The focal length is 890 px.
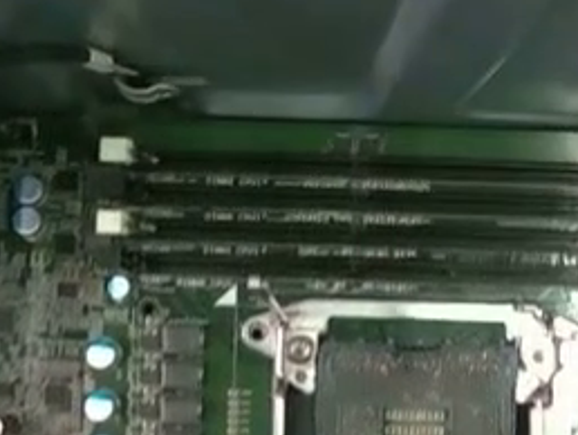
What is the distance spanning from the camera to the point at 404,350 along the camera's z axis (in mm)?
260

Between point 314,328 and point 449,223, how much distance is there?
5.1 cm

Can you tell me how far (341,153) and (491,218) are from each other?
4.9 centimetres

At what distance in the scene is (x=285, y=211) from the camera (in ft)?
0.872

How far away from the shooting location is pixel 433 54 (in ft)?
0.686

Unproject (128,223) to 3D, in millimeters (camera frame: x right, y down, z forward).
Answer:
(-45, 2, 250)

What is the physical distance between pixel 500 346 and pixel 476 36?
101mm

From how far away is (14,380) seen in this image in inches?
10.17

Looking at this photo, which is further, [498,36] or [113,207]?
[113,207]

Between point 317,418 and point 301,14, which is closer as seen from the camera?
point 301,14

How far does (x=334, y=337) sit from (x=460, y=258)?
44 mm

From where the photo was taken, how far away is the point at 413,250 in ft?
0.869

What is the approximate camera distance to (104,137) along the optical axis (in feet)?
0.818

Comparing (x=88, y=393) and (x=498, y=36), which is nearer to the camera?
(x=498, y=36)

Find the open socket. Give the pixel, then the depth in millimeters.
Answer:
(417, 420), 257 millimeters

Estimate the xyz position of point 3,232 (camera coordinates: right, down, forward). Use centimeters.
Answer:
(-8.5, 0.5, 26.4)

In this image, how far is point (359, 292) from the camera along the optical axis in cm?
26.3

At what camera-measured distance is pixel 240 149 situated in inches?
10.57
